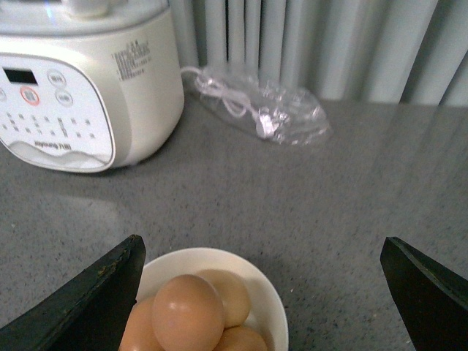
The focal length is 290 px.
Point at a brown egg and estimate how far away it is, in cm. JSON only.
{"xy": [187, 305], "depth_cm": 15.4}
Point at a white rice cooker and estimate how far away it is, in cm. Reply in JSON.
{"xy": [91, 91], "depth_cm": 27.6}
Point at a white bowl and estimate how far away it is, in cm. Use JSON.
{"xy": [267, 317], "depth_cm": 20.0}
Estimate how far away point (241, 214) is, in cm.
32.2
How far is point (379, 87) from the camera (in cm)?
53.5
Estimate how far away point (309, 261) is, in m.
0.274
